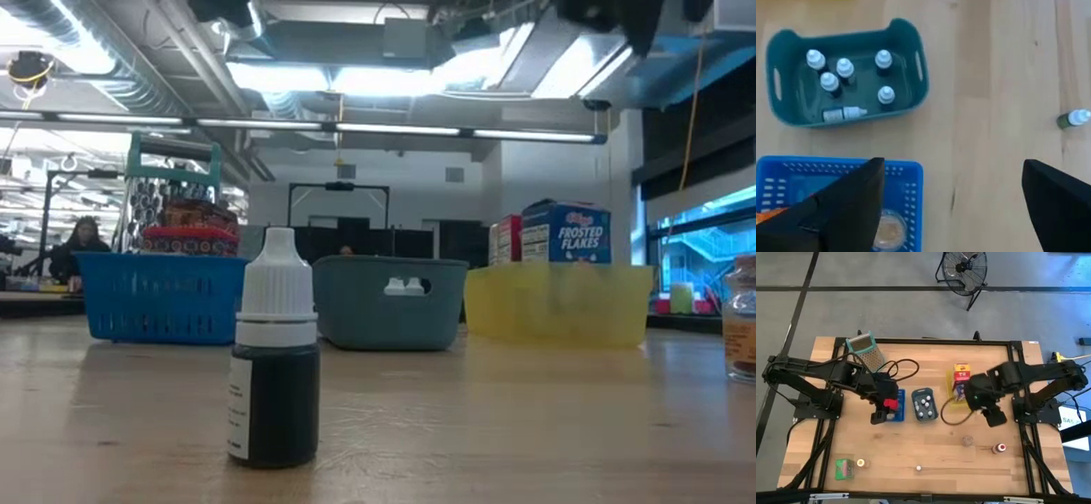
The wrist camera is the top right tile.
object length the grey-blue plastic tray seen at column 787, row 101: 15.9 cm
the blue perforated plastic tray seen at column 907, row 205 → the grey-blue plastic tray seen at column 787, row 101 length: 16.7 cm
width of the grey-blue plastic tray seen at column 787, row 101: 9.7 cm
the blue perforated plastic tray seen at column 907, row 205 distance from viewpoint: 31.8 cm
